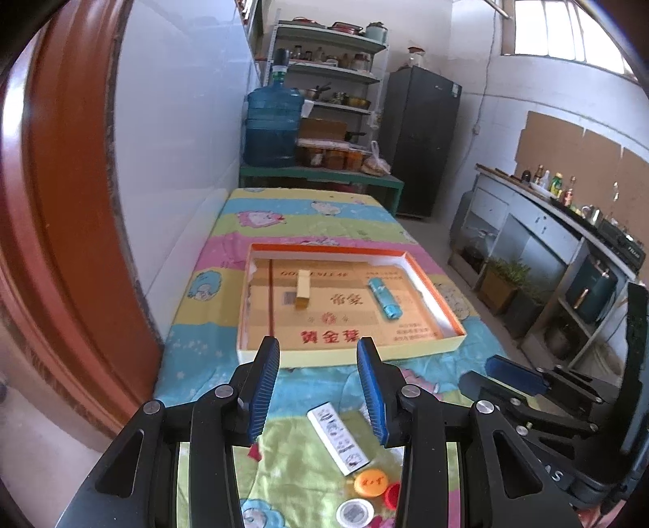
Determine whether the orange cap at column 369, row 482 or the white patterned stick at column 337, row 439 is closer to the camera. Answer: The orange cap.
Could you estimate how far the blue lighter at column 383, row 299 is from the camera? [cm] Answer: 37.7 centimeters.
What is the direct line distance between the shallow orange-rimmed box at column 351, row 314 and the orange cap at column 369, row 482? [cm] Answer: 23.0 centimeters.
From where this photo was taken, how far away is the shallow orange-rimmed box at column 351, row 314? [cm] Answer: 35.5 centimeters.
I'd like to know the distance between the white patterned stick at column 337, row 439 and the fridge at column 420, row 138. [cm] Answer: 232.6 centimeters.
